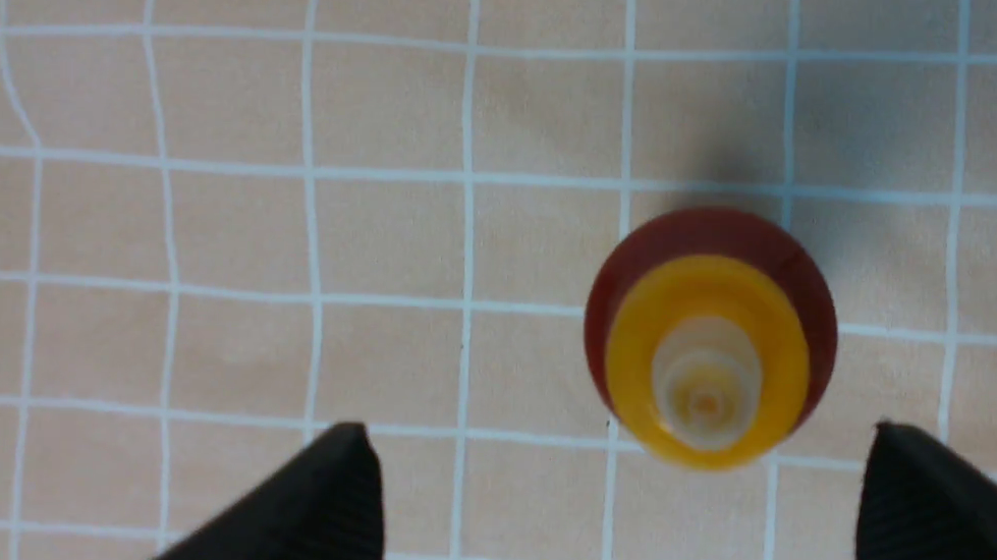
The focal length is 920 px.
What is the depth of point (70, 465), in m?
0.300
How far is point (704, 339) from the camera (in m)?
0.133
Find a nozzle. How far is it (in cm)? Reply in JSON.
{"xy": [708, 361], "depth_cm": 13.1}
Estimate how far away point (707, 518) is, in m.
0.275
